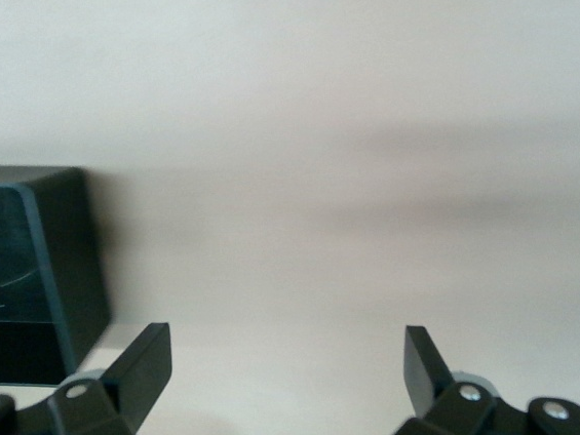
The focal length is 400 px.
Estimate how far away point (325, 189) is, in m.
0.468
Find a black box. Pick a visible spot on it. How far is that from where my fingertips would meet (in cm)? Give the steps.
Where the fingertips would meet: pixel (292, 334), depth ≈ 16.4 cm
Black box: pixel (39, 312), depth ≈ 52.4 cm
Forward = object depth - fingertip depth = 52.4 - 16.4 = 36.0 cm
Right of the fingertips ≈ -36.1 cm
Down from the fingertips ≈ 10.3 cm
Straight-line distance = √(forward² + right² + down²) = √(36.0² + (-36.1)² + 10.3²) = 52.0 cm
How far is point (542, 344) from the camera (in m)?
0.516
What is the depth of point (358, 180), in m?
0.462
